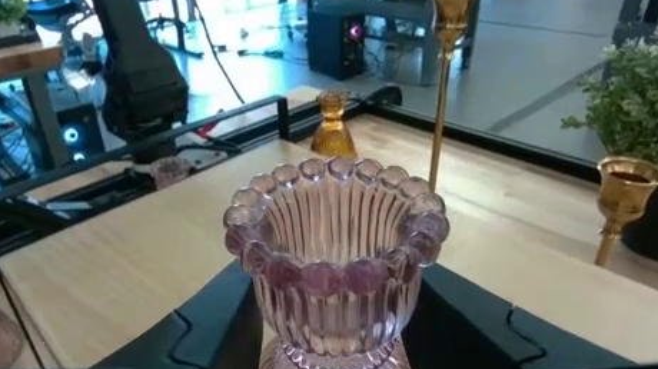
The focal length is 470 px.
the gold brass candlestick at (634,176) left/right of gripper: right
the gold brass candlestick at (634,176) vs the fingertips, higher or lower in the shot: higher
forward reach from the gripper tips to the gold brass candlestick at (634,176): 15 cm
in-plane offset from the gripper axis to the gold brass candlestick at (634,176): right: 18 cm / down: 3 cm
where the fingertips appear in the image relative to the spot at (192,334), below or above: above
